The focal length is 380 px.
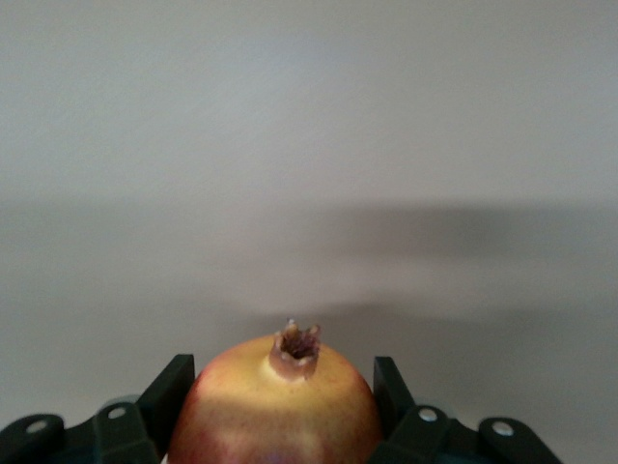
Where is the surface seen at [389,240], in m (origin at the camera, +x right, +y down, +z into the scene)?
(0.044, 0.004, 0.210)

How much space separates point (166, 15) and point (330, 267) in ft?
0.549

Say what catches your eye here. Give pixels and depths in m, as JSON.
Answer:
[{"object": "dry brown crown", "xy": [294, 355], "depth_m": 0.125}]

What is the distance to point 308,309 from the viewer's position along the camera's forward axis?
223 millimetres

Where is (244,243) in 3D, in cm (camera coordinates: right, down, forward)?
(-3.9, 0.6, 22.2)

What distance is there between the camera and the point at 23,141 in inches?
8.99

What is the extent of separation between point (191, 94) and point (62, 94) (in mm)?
81

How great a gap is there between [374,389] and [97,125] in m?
0.211

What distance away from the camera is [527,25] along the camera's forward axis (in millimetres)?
182

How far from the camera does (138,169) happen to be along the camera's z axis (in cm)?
22.2

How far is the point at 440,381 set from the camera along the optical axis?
0.219m

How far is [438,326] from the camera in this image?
21.4 centimetres

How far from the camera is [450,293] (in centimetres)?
21.0

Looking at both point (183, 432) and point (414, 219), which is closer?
point (183, 432)

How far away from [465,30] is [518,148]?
0.065 meters

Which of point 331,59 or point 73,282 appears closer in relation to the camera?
point 331,59

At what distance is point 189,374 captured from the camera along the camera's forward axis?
0.149 m
